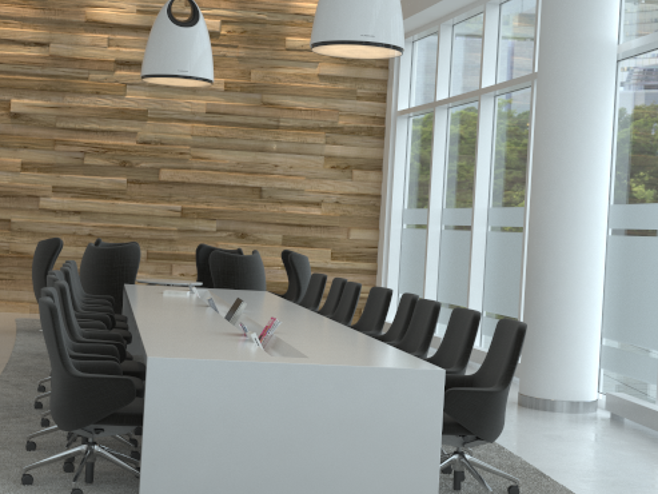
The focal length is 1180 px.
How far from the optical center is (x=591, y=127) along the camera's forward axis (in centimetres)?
1007

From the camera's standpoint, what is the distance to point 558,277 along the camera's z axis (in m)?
10.1

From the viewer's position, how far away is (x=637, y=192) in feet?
34.3

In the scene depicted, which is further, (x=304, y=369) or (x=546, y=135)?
(x=546, y=135)

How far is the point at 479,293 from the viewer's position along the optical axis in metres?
14.1

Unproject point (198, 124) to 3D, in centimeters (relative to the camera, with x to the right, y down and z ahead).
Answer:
(-189, -176, 1696)

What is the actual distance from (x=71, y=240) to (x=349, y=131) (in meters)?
4.31

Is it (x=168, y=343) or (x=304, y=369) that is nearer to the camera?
(x=304, y=369)

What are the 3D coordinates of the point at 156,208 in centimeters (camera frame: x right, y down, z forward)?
(-248, -55, 1689)

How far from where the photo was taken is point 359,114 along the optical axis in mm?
17339

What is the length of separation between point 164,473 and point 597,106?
5.76 meters

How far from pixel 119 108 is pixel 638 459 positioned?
10.6 meters

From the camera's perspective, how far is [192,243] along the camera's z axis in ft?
55.8

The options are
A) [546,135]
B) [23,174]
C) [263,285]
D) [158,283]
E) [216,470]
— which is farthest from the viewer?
[23,174]

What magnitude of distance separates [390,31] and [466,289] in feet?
15.8

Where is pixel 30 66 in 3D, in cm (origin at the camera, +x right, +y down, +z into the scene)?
(-425, -257, 1657)

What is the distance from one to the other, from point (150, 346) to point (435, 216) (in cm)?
974

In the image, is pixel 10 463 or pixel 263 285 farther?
pixel 263 285

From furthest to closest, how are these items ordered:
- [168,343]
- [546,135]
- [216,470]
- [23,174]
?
[23,174], [546,135], [168,343], [216,470]

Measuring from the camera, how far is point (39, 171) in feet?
54.6

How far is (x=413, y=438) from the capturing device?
6.00 meters

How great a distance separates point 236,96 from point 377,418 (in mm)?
11613

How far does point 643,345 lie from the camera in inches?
400
